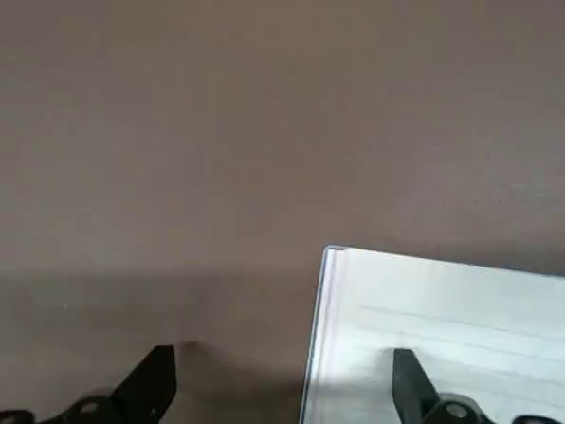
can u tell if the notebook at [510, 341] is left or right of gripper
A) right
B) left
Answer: A)
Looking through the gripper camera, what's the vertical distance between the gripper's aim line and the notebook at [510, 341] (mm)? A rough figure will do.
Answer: 11 mm up
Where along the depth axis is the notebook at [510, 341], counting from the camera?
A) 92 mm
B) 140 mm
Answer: B)
